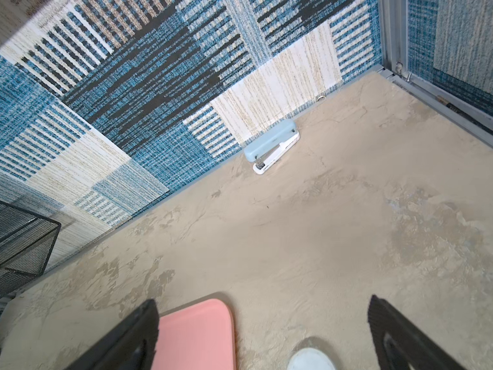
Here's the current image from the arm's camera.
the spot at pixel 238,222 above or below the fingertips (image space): above
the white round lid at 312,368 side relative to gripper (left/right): right
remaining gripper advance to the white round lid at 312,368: 6 cm
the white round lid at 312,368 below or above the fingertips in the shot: below
